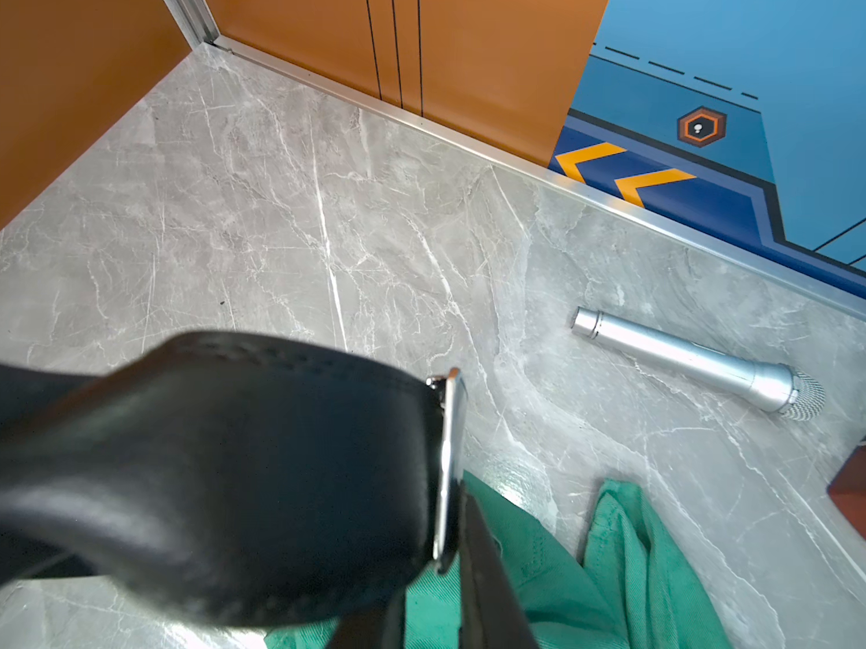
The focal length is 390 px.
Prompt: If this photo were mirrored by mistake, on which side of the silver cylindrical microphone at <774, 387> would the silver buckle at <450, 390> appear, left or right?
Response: Right

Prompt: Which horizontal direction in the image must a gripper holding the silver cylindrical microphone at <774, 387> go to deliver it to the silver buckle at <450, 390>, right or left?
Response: Left

